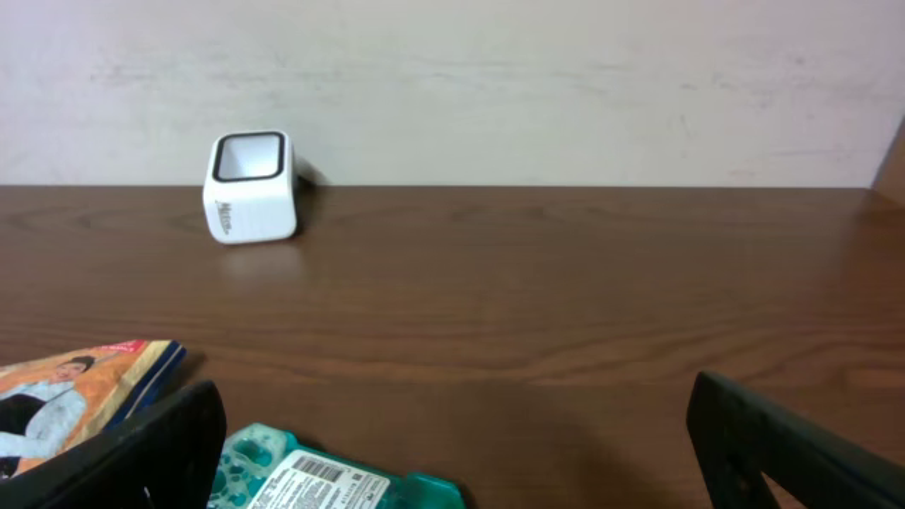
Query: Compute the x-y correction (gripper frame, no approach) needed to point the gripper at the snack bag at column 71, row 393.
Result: Move 20.3 cm to the left and 9.9 cm down.
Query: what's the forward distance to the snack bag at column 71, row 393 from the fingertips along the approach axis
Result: Approximately 11.7 cm.
